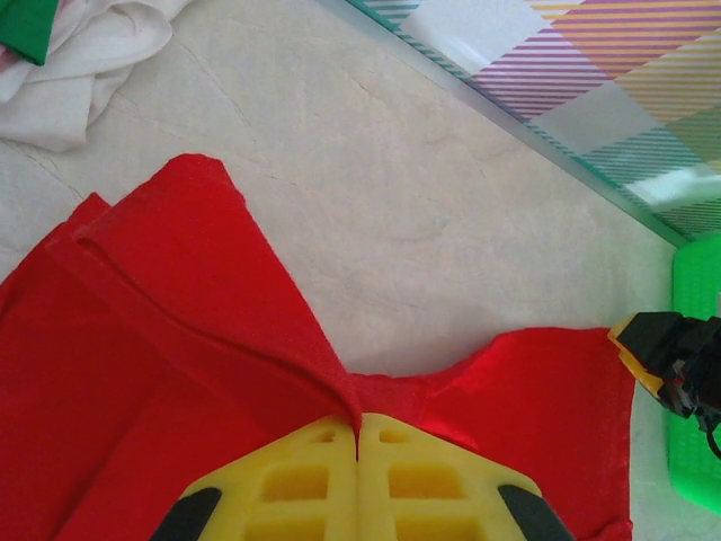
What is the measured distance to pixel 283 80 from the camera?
1.014 ft

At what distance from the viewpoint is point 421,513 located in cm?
5.8

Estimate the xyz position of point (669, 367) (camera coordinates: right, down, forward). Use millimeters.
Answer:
(281, 85, 390)

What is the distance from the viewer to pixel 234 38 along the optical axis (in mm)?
294

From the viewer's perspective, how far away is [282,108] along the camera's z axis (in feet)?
1.00

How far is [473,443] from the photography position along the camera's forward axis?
35.1cm

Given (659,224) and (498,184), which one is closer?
(498,184)

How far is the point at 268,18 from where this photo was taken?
1.009ft

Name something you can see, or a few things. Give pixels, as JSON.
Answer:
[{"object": "red cloth", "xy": [170, 339]}]

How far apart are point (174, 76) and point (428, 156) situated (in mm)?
202

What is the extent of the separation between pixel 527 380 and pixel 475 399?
0.07 meters

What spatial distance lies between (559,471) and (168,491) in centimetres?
34.1

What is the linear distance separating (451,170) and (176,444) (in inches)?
11.56

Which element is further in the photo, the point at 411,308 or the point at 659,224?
the point at 659,224

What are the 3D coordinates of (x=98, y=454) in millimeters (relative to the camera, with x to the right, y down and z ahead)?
(-132, 95, 227)

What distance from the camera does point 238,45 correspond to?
0.965 feet

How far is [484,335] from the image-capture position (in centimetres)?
38.4

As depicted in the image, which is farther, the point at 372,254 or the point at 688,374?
the point at 688,374
